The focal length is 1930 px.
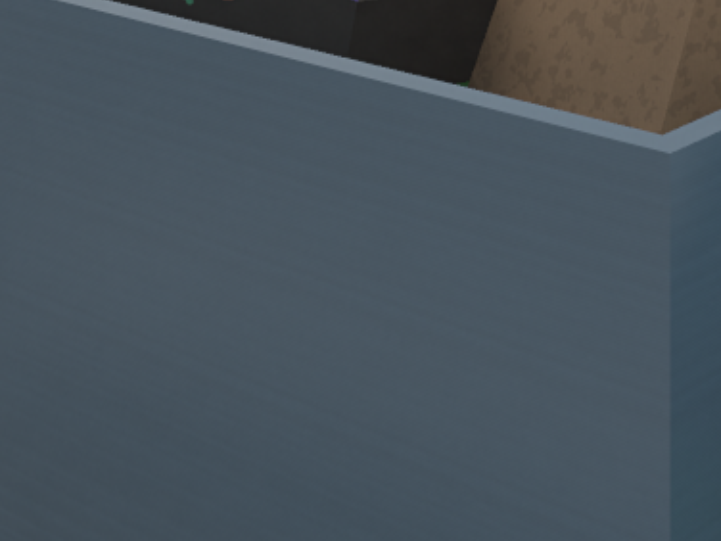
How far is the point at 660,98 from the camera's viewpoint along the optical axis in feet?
1.247

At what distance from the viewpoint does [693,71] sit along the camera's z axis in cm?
38.0

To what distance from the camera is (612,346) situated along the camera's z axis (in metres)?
0.305

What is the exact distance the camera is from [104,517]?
43.7cm

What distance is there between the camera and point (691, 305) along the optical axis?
298 mm

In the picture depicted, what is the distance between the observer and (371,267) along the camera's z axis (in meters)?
0.342

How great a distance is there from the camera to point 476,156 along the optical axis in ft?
1.030

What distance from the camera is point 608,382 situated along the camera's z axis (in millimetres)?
308

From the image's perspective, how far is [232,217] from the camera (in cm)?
36.6
